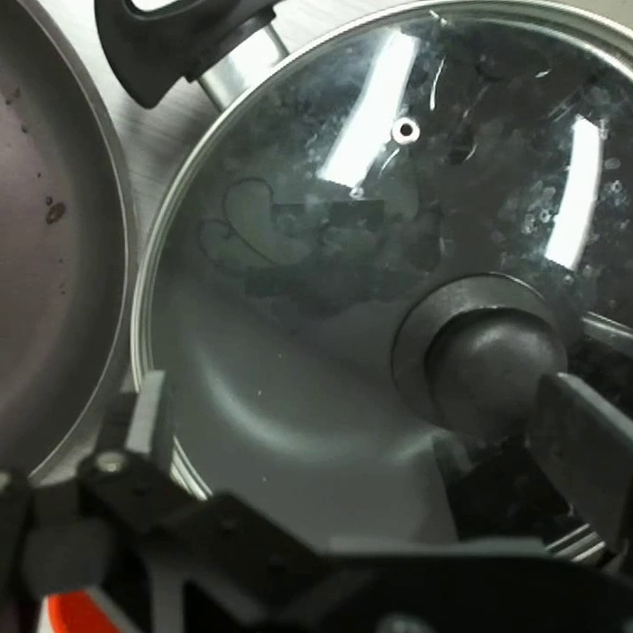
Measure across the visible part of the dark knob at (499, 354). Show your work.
Real span ~ 4.7 cm
Edge pixels: (445, 426), (531, 313)
Apparent span = sqrt((531 - 445)**2 + (426 - 313)**2) = 142 px
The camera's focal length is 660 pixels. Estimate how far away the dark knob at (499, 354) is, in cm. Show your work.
Distance = focal length * real span / apparent span = 660 * 4.7 / 142 = 21.8 cm
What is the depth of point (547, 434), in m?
0.15
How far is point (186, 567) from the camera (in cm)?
9.2
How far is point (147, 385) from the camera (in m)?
0.14
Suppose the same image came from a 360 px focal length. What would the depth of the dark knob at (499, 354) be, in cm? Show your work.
Distance = focal length * real span / apparent span = 360 * 4.7 / 142 = 11.9 cm
